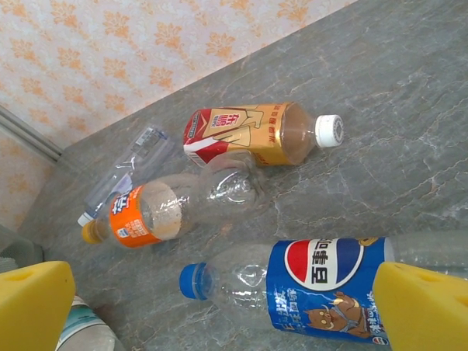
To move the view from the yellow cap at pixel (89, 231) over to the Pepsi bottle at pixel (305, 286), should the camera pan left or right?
right

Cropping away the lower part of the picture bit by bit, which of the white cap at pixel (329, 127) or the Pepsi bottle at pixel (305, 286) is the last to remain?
the white cap

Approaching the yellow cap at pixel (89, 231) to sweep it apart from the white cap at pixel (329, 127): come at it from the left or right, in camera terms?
right

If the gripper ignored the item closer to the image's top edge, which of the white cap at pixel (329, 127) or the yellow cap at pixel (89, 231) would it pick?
the yellow cap

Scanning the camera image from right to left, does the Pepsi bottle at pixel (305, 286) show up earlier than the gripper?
yes

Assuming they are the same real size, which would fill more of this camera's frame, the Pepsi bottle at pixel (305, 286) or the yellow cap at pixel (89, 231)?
the Pepsi bottle

